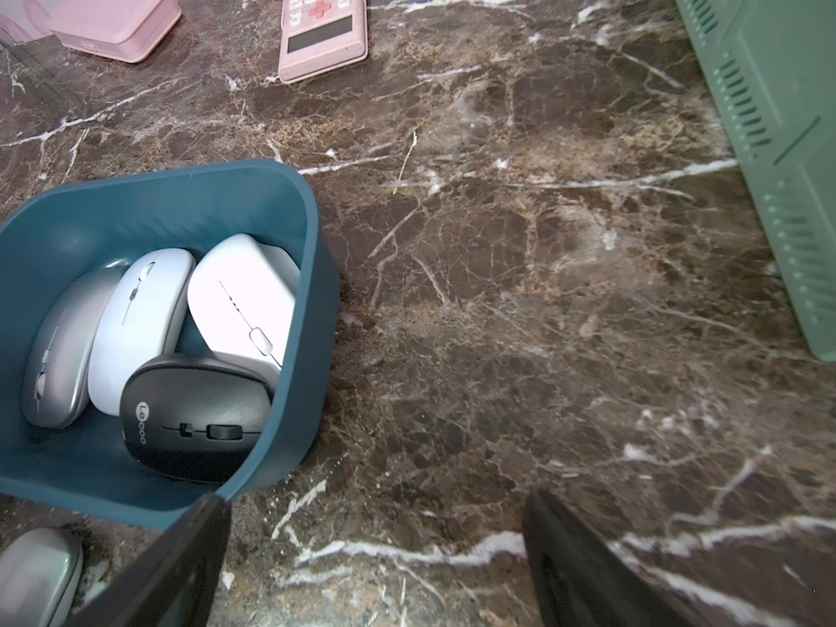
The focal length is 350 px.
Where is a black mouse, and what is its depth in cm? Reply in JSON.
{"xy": [194, 403], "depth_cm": 17.5}
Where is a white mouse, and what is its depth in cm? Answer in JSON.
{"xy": [146, 308], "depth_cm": 22.8}
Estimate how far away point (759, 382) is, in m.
0.150
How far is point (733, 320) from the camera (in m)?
0.160
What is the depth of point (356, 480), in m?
0.181
